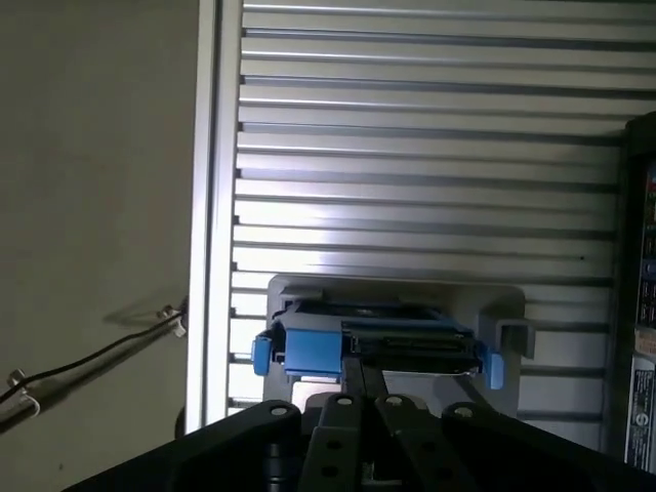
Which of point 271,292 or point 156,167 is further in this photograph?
point 156,167

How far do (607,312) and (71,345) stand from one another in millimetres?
1316

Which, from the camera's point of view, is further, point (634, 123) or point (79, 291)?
point (79, 291)

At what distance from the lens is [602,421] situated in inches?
13.58

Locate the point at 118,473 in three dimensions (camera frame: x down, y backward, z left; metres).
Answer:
(0.041, -0.074, 0.038)

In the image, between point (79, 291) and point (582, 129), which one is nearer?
point (582, 129)

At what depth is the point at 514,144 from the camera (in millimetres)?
343

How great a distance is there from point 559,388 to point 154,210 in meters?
1.101

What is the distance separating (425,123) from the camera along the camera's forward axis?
13.53 inches

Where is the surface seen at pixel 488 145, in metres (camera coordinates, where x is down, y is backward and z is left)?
(-0.091, -0.343, -0.137)

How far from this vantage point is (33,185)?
1.179 meters

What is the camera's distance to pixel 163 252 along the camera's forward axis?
1.164 m

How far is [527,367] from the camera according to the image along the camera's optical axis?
1.138 feet

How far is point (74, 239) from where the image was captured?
1175 mm

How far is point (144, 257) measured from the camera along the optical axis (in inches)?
45.93

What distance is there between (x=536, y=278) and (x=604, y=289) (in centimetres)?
6.0

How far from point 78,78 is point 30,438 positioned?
3.497 ft

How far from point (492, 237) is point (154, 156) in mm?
1071

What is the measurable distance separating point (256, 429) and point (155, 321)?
1188 millimetres

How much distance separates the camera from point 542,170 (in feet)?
1.126

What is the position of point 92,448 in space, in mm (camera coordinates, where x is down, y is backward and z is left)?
(578, -1178, 689)
